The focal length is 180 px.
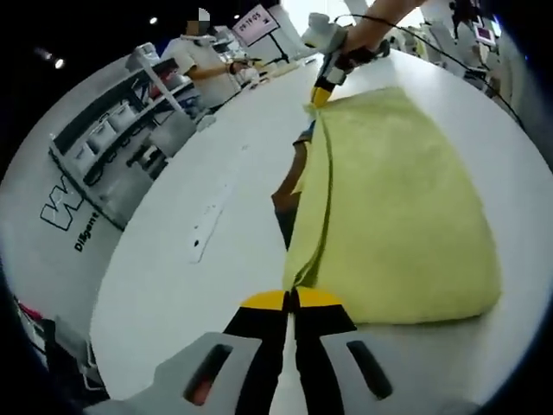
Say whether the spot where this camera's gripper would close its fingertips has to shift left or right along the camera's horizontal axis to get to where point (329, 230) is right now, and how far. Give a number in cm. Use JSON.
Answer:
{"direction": "right", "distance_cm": 4.4}

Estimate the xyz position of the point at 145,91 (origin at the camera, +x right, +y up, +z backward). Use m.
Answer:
(-2.124, 1.809, -1.836)

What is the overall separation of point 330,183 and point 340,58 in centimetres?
24.5

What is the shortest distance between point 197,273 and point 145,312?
0.481ft

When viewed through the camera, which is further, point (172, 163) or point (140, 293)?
point (172, 163)

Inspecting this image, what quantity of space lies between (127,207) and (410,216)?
1800mm

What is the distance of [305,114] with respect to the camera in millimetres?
352

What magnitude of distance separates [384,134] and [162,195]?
57.8 cm

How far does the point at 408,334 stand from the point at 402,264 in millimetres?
53

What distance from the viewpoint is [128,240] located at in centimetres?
43.5

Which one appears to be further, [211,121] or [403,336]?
[211,121]

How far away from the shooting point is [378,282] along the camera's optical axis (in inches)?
4.26

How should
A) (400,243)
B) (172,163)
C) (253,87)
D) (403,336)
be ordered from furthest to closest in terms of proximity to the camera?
(253,87) > (172,163) > (400,243) > (403,336)

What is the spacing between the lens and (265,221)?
0.687 feet

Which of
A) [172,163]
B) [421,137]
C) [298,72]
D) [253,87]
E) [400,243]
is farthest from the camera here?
[253,87]

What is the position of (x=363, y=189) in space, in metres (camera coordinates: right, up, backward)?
(0.077, 0.016, -0.160)

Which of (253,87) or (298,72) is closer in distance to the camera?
(298,72)

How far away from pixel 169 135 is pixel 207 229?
80.31 inches

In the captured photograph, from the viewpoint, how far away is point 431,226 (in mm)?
108

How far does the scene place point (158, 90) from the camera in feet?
5.632

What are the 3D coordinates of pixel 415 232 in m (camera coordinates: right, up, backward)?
(0.104, -0.019, -0.114)

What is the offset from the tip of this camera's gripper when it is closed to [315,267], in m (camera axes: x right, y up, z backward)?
(0.030, 0.003, -0.013)

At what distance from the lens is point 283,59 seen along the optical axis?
1.545m

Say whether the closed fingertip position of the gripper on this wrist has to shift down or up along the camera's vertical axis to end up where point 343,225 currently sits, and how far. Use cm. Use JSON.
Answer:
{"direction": "up", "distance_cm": 3.5}

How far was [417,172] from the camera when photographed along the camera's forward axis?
0.140 meters

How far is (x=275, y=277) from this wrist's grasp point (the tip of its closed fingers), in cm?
3.7

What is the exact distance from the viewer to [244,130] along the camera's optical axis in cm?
46.4
